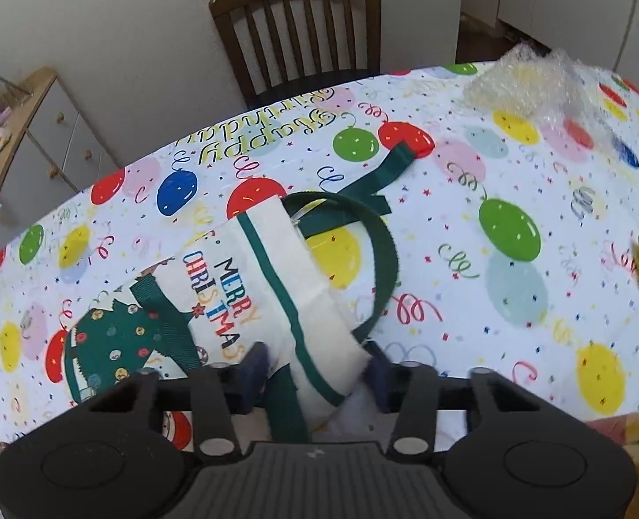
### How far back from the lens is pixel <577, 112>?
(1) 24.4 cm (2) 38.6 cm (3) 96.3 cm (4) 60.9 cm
1

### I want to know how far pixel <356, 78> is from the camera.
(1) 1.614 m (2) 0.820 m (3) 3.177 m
2

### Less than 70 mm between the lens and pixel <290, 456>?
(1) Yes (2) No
1

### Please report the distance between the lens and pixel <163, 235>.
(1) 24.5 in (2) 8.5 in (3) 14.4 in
2

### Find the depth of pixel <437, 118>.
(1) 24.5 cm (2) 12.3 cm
1

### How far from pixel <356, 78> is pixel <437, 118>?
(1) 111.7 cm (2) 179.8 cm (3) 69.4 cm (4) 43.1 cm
3

